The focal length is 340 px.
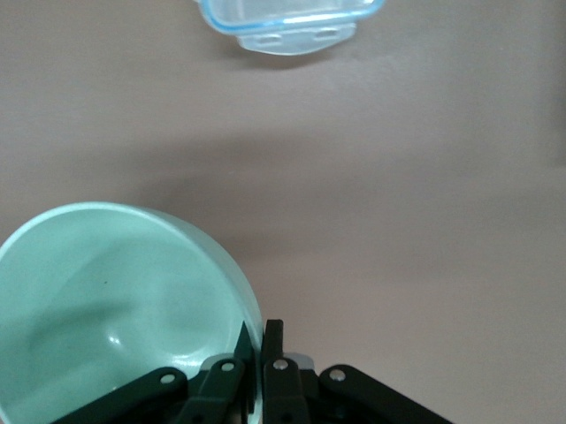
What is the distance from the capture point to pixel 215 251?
15.8 cm

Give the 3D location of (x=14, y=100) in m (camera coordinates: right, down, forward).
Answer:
(-0.253, -0.106, 0.317)

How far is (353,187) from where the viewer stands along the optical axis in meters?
0.333

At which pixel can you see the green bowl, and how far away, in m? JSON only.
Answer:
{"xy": [115, 291], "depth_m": 0.193}

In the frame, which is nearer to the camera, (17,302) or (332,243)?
(17,302)

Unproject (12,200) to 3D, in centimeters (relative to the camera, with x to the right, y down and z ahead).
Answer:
(-27.8, -1.4, 34.5)

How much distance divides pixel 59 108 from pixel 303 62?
9.12 inches

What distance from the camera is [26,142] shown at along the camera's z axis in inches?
12.93

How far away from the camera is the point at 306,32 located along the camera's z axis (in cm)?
23.6

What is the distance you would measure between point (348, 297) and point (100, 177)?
282 millimetres

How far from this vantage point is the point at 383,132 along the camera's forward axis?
1.045 feet

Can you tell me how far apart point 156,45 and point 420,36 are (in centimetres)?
23.3

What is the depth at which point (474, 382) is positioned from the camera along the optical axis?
39.3 centimetres

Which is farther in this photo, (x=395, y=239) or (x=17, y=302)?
(x=395, y=239)

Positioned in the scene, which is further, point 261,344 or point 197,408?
point 261,344

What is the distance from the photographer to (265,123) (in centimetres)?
31.8

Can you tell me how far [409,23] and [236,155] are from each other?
0.191 metres

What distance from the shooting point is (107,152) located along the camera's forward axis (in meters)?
0.329
